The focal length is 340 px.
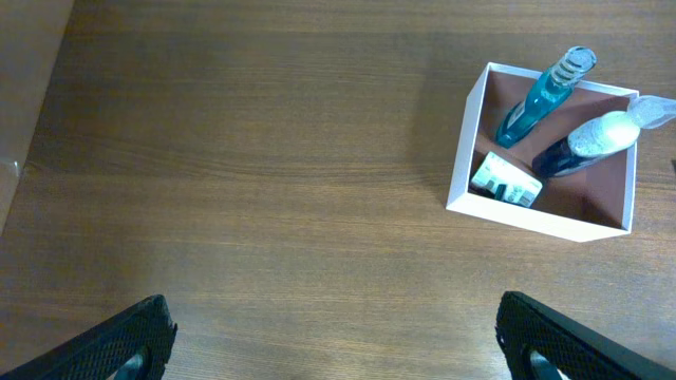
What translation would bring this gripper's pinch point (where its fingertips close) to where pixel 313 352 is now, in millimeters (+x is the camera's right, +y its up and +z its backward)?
(-35, -185, -368)

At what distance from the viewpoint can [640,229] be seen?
1.576 feet

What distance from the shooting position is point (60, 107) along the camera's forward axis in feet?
1.931

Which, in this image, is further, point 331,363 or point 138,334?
point 331,363

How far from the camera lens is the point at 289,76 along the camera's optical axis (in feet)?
1.900

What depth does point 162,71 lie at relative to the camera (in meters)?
0.597

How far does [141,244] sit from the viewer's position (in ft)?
1.691

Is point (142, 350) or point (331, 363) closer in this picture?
point (142, 350)

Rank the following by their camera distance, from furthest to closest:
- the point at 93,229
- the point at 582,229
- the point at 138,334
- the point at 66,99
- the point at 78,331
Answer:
the point at 66,99 > the point at 93,229 > the point at 78,331 > the point at 582,229 > the point at 138,334

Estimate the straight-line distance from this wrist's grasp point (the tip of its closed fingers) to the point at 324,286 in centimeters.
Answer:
40.3

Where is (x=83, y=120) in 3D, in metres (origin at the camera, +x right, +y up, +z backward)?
(-0.436, 0.119, -0.578)

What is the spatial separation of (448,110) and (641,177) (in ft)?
0.973

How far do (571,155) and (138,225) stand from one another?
61.8 centimetres

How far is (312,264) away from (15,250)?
462 millimetres

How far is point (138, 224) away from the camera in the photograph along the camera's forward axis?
0.524 meters

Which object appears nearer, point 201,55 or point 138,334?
point 138,334

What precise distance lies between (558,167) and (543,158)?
2.5cm

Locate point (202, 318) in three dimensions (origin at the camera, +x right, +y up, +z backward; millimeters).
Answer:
(-195, -181, -483)

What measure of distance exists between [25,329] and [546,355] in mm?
671

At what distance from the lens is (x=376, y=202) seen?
1.683 ft

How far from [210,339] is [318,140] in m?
0.329

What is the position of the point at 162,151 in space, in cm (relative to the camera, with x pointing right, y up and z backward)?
(-28.9, 6.4, -55.5)

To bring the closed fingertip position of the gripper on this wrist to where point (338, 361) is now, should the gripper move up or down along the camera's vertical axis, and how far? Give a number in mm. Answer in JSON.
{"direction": "down", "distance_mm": 196}

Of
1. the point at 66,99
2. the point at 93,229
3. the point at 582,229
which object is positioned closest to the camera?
the point at 582,229

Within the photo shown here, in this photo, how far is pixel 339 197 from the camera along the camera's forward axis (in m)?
0.518

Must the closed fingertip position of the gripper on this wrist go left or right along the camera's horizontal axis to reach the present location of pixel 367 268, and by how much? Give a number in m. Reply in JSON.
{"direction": "right", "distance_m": 0.039}

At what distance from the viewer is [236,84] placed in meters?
0.581
